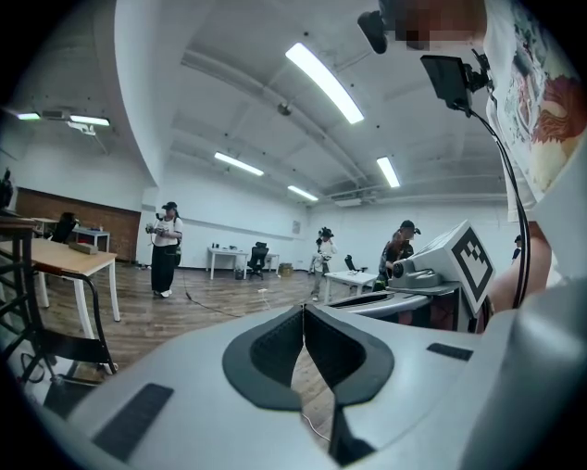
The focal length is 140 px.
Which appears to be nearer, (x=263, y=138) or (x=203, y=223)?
(x=263, y=138)

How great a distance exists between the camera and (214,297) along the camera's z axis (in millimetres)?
2336

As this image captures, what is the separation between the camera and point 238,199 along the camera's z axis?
4575 millimetres

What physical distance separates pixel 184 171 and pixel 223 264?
123.71 inches

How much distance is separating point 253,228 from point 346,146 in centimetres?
391.2

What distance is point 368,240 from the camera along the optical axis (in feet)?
14.45

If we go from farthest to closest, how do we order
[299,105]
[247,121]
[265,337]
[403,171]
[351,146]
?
[403,171], [351,146], [247,121], [299,105], [265,337]

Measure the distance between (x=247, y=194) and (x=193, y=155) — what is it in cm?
214.0

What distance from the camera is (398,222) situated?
12.174 feet

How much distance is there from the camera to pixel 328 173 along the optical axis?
413.9cm

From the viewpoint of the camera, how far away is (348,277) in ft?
6.45

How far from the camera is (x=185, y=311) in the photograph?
5.222 feet

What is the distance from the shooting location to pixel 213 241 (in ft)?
13.66

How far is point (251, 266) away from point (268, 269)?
5.041ft

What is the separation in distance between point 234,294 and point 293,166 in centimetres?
376.5

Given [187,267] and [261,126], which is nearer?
[261,126]

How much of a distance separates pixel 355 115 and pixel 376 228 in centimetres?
370.6

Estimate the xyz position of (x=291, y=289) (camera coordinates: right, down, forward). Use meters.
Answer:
(-0.066, 1.425, 3.522)

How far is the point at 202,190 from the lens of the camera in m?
3.82

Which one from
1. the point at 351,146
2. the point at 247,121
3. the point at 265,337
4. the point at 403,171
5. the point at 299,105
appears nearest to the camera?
the point at 265,337

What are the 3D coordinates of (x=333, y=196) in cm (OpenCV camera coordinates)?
(147.8, -140.7, 496.3)

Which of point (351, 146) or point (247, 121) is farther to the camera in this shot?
point (351, 146)

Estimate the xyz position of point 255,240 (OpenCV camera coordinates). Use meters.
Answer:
(-1.411, 0.204, 5.084)
